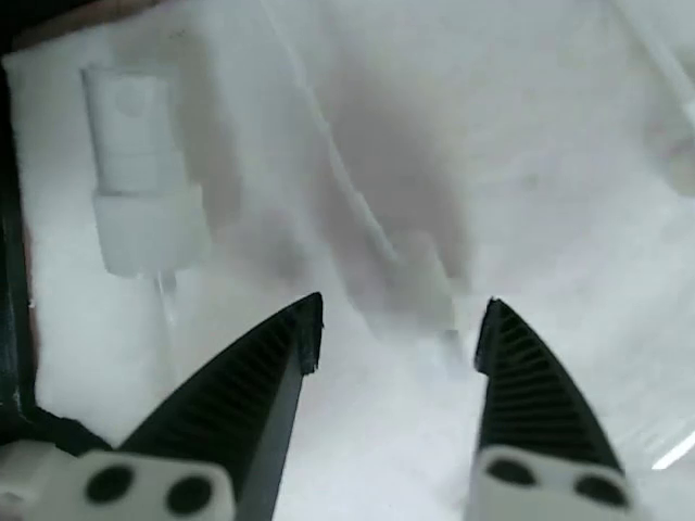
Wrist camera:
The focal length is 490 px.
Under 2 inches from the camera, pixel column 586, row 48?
no
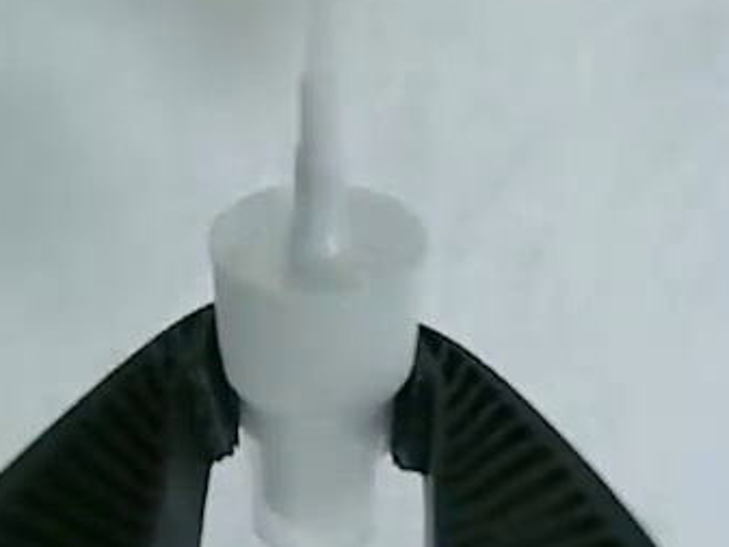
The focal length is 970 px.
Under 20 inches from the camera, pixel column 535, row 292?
yes
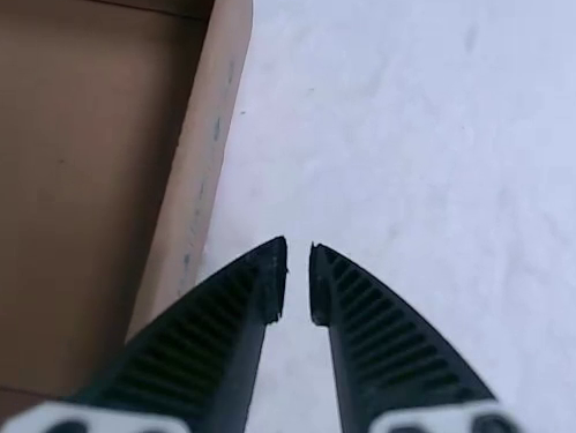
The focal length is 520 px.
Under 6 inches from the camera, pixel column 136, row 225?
no
